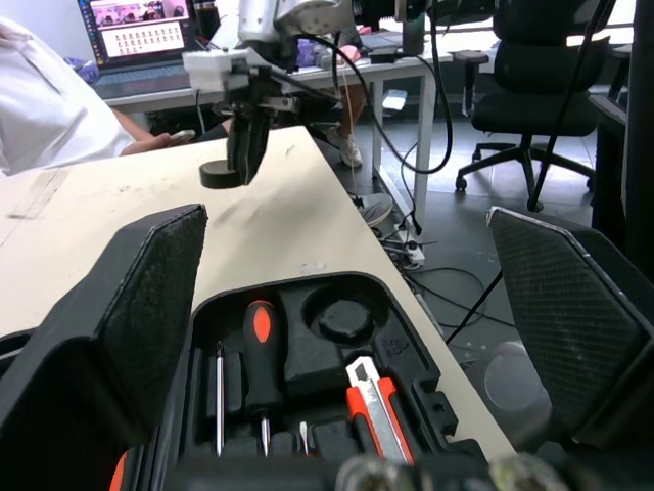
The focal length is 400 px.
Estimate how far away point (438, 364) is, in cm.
28.8
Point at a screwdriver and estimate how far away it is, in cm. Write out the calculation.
Location: (262, 329)
Edges: (247, 378), (278, 377)
Span in the image = √((278 - 247)² + (378 - 377)²) = 31 px
Real span ≈ 1.9 cm
Depth = focal length · real span / span in the image = 400 · 1.9 / 31 = 24.5 cm
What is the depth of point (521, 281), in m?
0.09
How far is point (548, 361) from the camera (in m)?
0.08
